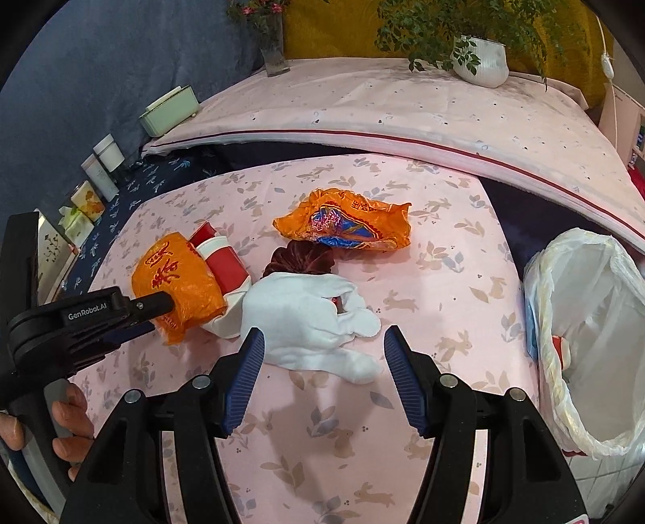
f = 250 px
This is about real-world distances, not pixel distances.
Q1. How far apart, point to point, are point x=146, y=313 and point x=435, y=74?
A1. around 76.5cm

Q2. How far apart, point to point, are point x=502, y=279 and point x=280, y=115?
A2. around 41.7cm

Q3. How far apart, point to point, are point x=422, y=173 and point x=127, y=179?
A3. around 94.3cm

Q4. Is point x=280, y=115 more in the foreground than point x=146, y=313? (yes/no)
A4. no

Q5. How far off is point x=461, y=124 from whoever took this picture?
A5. around 27.9cm

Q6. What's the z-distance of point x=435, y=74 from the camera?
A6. around 46.1cm

